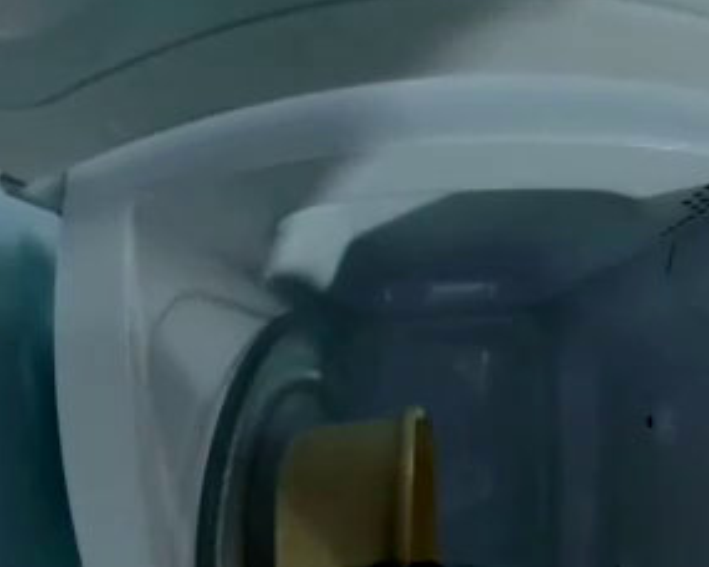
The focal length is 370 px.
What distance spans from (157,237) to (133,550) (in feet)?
0.284

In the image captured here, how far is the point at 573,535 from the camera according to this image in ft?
0.689

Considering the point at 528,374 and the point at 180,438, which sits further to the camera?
the point at 528,374

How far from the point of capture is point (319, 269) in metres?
0.204

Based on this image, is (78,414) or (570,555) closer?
(78,414)

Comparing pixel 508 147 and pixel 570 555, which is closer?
pixel 508 147

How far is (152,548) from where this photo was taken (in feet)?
0.265

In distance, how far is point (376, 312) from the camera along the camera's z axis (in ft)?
1.021

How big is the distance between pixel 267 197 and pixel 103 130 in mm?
47

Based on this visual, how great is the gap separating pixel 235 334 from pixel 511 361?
0.228 metres

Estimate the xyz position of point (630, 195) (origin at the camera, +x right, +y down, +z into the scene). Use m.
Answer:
(0.082, -0.031, 0.100)

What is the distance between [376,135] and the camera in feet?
0.281

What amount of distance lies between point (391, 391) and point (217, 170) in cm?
24.1

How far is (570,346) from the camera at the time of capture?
245 millimetres

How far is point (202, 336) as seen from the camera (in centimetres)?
11.9

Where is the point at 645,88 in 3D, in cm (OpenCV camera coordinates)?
(5.8, -4.5, 6.5)

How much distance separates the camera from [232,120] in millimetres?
81

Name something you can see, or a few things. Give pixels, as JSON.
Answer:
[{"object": "yellow food container", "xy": [349, 493]}]
